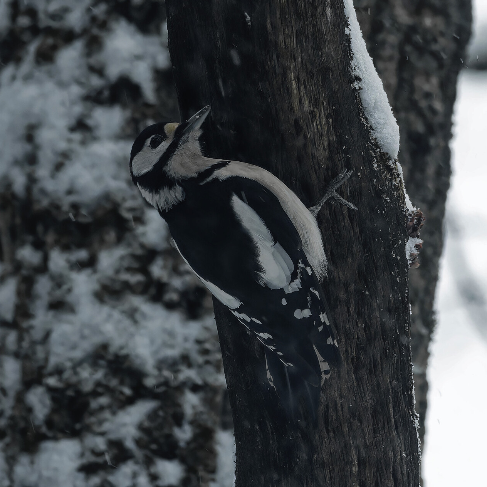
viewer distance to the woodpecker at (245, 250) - 408 millimetres
